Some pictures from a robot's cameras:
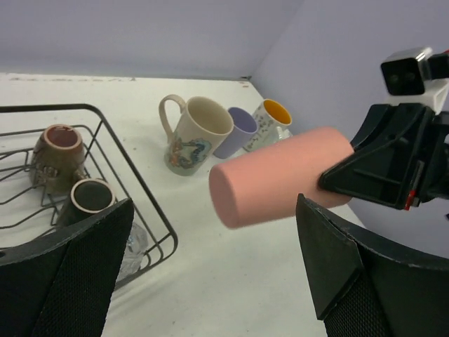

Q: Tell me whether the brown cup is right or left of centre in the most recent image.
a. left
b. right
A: a. left
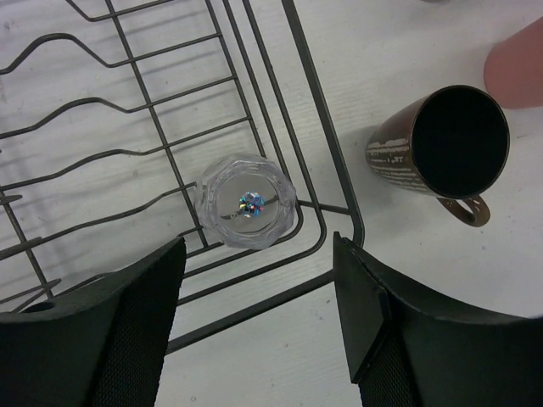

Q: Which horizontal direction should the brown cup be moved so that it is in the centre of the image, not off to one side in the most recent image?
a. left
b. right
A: a. left
